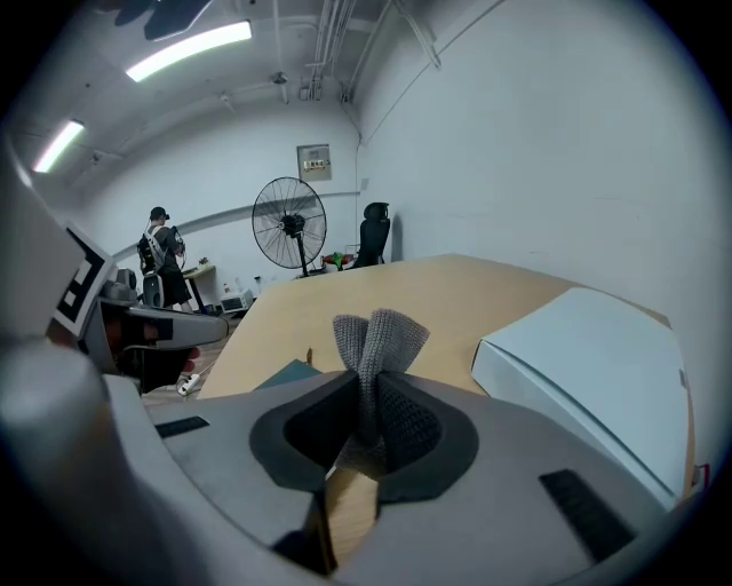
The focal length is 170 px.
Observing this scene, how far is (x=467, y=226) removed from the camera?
884 mm

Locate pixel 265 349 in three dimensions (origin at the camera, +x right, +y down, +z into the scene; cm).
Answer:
(-18.5, 11.7, 28.1)

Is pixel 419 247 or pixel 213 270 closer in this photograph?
pixel 419 247

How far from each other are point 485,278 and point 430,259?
1.156 feet

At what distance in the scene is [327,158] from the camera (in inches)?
82.66

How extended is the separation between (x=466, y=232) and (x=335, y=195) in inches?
78.63

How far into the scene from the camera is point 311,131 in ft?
6.23

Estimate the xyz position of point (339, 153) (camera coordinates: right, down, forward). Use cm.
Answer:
(-39.6, -188.1, 210.9)

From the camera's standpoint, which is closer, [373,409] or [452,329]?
[373,409]

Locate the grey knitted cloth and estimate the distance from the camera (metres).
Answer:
[383,335], 0.105 metres

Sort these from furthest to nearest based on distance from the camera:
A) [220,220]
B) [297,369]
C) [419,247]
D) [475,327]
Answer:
1. [220,220]
2. [419,247]
3. [475,327]
4. [297,369]

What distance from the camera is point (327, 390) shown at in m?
0.08

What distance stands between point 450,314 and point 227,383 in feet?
1.37

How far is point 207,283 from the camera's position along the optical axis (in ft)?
7.16

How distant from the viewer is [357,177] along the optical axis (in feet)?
7.48

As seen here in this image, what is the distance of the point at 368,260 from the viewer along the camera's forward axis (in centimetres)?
168.8

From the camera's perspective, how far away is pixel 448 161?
0.87 meters
